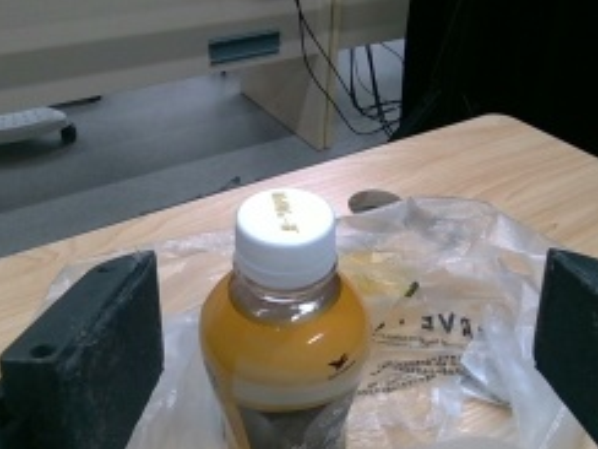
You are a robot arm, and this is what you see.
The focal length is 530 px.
If you swept your eyes down from the top edge of the picture, which of the bottle at pixel (285, 325) or the white cap at pixel (285, 249) would you come to first? The white cap
Does a band rising from the image's bottom edge touch the white cap at pixel (285, 249) before it touches the bottle at pixel (285, 325)? No
